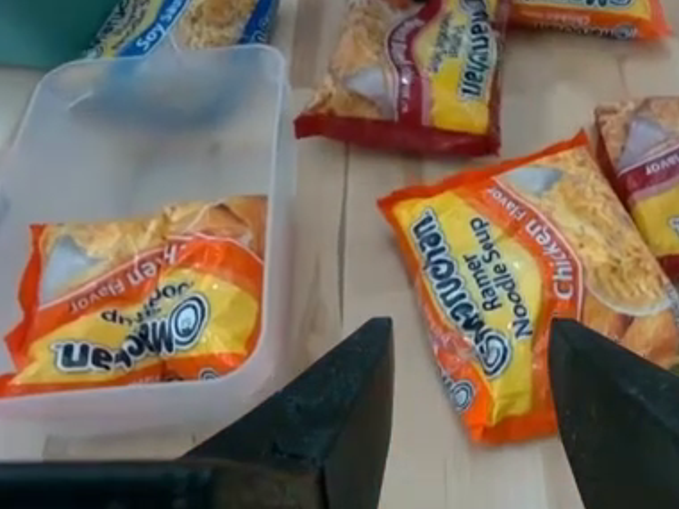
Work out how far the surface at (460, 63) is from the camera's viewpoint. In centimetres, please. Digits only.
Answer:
32.7
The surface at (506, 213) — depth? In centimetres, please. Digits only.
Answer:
26.8
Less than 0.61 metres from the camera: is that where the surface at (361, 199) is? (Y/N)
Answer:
Y
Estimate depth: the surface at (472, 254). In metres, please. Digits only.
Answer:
0.261
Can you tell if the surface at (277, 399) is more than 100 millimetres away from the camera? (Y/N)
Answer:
N
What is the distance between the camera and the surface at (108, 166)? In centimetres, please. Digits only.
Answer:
36.5
